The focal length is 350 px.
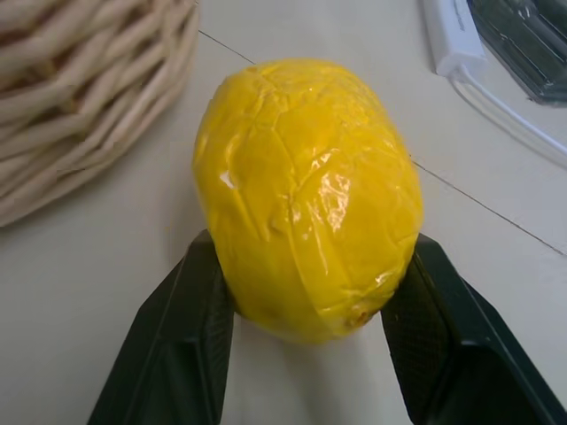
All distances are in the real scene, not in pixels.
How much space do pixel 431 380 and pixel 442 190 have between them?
12.4cm

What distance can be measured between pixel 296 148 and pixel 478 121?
19.0 centimetres

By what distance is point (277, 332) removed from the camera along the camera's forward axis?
0.072 metres

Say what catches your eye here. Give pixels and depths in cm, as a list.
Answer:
- lemon (305, 195): 6.2 cm

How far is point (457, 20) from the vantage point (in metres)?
0.228

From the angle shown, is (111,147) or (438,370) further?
(111,147)

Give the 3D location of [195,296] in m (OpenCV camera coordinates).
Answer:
(-0.015, 0.015, 0.061)

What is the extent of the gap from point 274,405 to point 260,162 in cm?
7.4

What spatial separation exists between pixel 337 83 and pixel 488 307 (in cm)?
5.5

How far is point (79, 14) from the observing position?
0.074 m

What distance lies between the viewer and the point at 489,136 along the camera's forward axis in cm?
20.1

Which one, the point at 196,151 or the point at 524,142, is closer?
the point at 196,151

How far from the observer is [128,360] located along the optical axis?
5.7 centimetres

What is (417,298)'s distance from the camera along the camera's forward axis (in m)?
0.068

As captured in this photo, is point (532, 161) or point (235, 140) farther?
point (532, 161)

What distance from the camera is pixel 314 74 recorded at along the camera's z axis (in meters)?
0.078

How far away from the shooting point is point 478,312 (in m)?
0.061

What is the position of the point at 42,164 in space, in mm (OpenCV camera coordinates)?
(-63, -13, 93)
